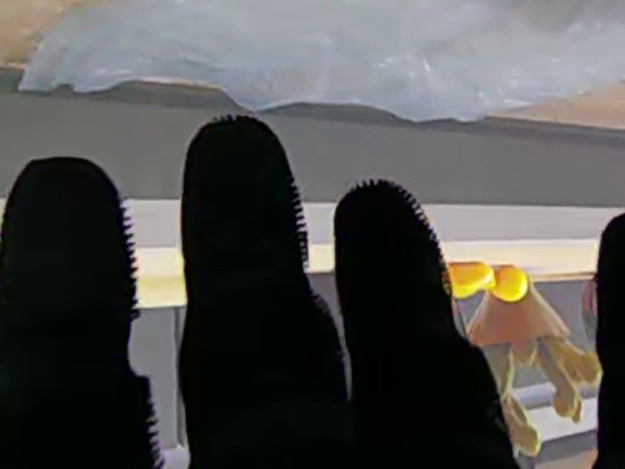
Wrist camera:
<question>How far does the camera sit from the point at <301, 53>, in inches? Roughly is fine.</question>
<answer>Around 19 inches.</answer>
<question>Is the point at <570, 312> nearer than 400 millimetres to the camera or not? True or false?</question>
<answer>False</answer>
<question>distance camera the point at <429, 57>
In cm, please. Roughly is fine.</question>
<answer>It's roughly 50 centimetres from the lens.</answer>
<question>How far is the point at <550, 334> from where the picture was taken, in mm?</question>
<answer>Roughly 732 millimetres from the viewpoint.</answer>
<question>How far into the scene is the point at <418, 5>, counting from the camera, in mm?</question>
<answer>That's 404 millimetres.</answer>
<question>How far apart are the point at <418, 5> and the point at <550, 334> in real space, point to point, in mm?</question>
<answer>~415 millimetres</answer>
